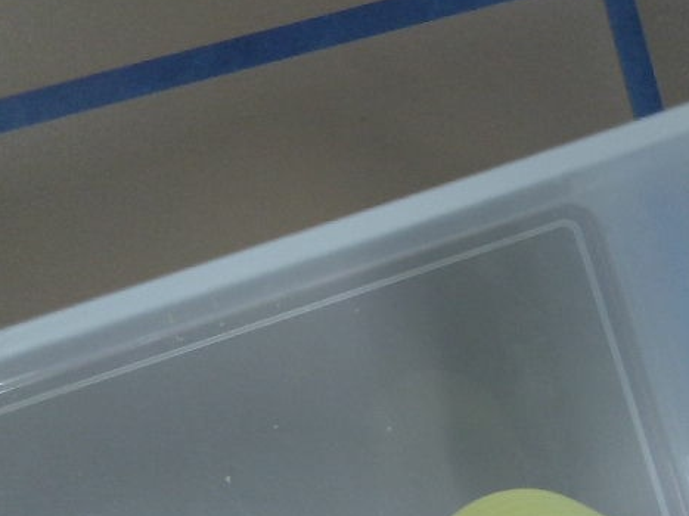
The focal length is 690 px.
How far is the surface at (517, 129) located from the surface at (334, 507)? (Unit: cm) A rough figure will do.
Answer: My estimate is 13cm.
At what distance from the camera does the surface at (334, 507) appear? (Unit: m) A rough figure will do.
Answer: That's 0.21m.
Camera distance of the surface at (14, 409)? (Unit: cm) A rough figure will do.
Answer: I'd say 21cm.
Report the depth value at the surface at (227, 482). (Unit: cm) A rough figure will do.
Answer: Roughly 21cm from the viewpoint.
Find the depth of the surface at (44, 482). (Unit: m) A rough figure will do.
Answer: Estimated at 0.21m.
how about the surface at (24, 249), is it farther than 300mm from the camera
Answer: No.
